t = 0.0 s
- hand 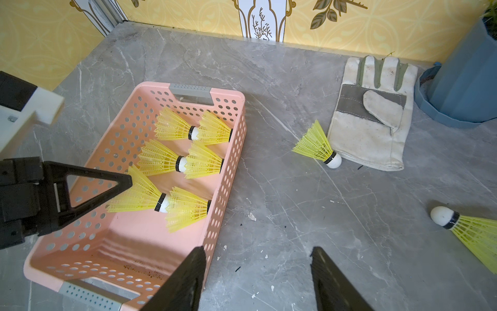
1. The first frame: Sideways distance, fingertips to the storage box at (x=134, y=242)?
Left: 0.200 meters
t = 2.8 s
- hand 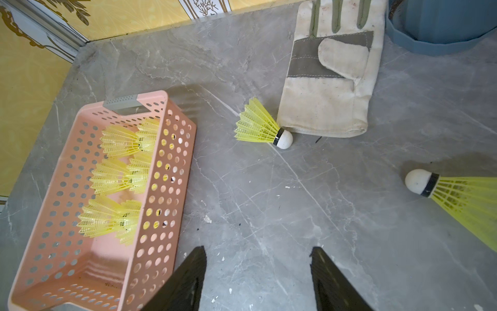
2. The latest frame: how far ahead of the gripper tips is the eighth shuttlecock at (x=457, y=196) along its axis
Around 0.075 meters
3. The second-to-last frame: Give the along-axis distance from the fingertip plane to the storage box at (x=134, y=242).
Around 0.136 meters
